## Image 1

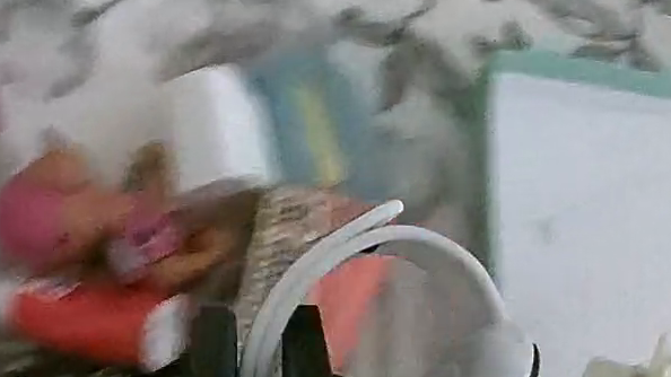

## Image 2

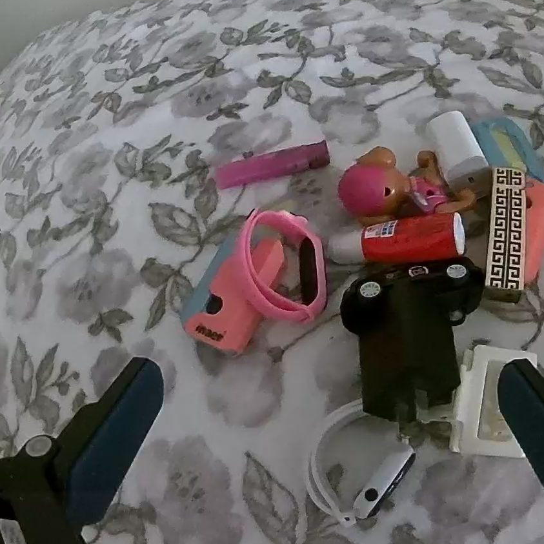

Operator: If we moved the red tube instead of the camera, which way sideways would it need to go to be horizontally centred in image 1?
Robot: right
